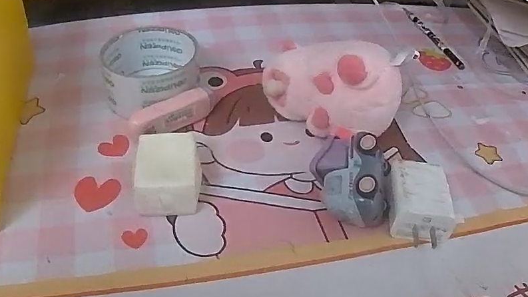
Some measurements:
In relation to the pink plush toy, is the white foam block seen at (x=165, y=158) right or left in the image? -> Left
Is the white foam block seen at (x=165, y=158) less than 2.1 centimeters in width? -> No
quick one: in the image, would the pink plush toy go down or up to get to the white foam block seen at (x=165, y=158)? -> Down
